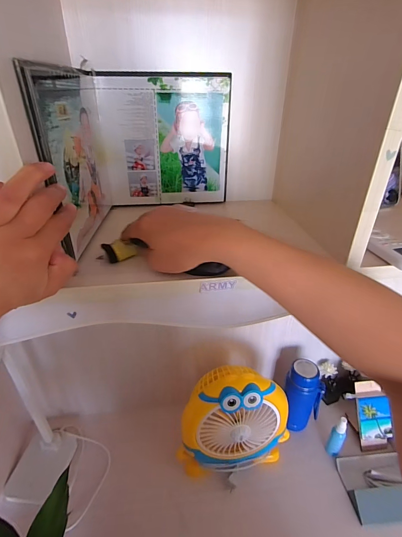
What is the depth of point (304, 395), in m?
0.703
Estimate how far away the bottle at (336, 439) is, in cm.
70.1
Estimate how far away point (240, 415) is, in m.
0.612
